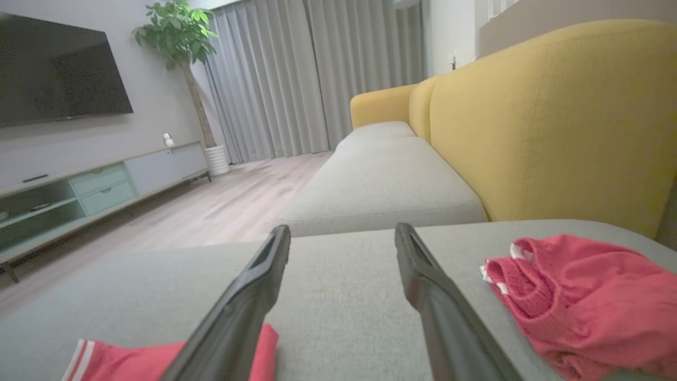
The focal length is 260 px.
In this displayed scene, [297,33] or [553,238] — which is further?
[297,33]

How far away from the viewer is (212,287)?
380mm

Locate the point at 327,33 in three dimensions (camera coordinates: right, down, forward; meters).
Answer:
(-0.152, -2.327, 3.359)

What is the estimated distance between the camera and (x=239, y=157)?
4211 mm

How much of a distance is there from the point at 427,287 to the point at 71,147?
2.983 metres

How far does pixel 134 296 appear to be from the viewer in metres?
0.395

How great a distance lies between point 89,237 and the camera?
6.420 feet

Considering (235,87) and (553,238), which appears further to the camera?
(235,87)

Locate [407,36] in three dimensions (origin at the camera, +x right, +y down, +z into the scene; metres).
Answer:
(0.865, -2.210, 3.241)

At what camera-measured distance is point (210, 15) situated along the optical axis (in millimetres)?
3432

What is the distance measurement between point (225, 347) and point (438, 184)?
0.735 meters

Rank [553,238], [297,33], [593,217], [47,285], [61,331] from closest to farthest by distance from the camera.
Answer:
1. [553,238]
2. [61,331]
3. [593,217]
4. [47,285]
5. [297,33]

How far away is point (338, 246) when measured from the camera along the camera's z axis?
441mm

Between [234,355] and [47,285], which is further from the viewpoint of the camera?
[47,285]

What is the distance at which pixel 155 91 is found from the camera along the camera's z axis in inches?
112.66

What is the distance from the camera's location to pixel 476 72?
30.14 inches

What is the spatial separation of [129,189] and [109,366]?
97.44 inches

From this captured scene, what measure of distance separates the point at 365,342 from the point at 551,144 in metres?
0.506

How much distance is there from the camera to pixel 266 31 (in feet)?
11.271

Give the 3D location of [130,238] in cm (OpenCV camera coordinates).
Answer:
(-143.7, 18.9, 176.8)

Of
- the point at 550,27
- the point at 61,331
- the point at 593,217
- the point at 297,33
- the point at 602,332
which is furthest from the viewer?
the point at 297,33

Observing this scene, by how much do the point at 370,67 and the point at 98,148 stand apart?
3136 millimetres

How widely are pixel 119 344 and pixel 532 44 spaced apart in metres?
0.844
